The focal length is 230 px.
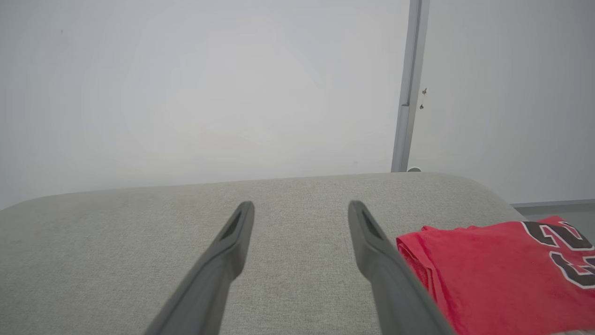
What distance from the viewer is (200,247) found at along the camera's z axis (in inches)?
12.00

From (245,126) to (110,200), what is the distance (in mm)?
331

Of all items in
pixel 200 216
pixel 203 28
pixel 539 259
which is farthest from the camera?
pixel 203 28

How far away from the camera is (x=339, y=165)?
653 mm

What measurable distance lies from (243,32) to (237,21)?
2.2 cm

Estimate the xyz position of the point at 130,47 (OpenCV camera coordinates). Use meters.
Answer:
(-0.373, -0.268, 0.502)

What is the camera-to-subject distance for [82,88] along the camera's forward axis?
538 millimetres

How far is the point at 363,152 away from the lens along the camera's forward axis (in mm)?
635

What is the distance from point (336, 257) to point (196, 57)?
51.3 centimetres

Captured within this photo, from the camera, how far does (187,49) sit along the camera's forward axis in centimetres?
51.1

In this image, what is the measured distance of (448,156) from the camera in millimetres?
644

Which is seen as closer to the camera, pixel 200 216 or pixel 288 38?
pixel 200 216

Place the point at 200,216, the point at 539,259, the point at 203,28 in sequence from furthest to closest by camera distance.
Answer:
the point at 203,28 → the point at 200,216 → the point at 539,259

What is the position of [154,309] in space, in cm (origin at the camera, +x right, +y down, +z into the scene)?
(-14.9, 14.8, 23.5)

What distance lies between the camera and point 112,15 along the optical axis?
468 mm

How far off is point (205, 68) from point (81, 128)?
0.37 meters

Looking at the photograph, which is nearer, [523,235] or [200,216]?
[523,235]

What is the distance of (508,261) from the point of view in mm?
224

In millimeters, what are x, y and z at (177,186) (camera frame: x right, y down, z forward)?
(-251, 41, 482)

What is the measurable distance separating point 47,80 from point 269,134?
54.9cm

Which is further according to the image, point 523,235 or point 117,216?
point 117,216

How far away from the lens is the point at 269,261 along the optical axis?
0.28 meters

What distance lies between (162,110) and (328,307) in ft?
1.89
